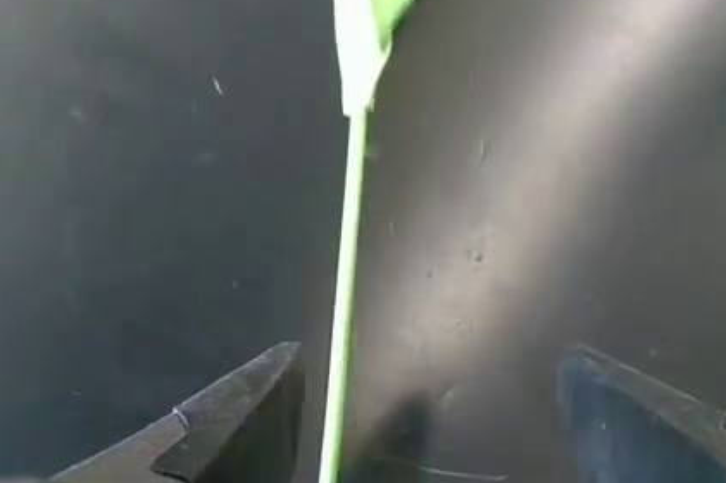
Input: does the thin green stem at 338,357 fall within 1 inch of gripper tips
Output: no
